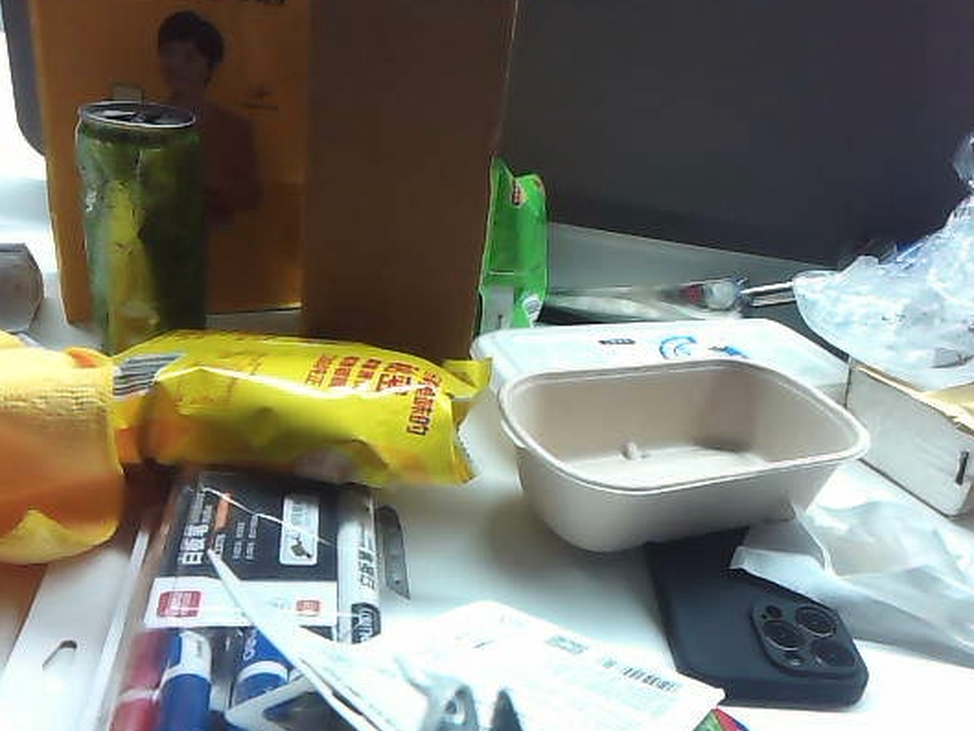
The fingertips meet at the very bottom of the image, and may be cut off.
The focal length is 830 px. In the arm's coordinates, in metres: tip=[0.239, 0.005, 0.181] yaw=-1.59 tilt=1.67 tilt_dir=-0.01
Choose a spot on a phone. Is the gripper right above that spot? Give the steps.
Phone: at (753, 625)
Going straight down, the gripper lands: below the image
Error right in the image: about 0.108 m
Error up in the image: about 0.217 m
Image right, in the arm's axes = (cos(yaw), sin(yaw)) = (cos(-1.59), sin(-1.59)) = (-0.019, -1.000)
Image up, in the arm's axes = (-sin(yaw), cos(yaw)) = (1.000, -0.019)
Move = error right * image right + error up * image up = 0.108 * (-0.019, -1.000) + 0.217 * (1.000, -0.019) = (0.215, -0.112) m
Target = tip + move = (0.239, 0.005) + (0.215, -0.112) = (0.454, -0.107) m
Length of the move = sqrt(0.215^2 + (-0.112)^2) = 0.242 m
Lined up (within 0.02 m)? 0.242 >= 0.02, so no
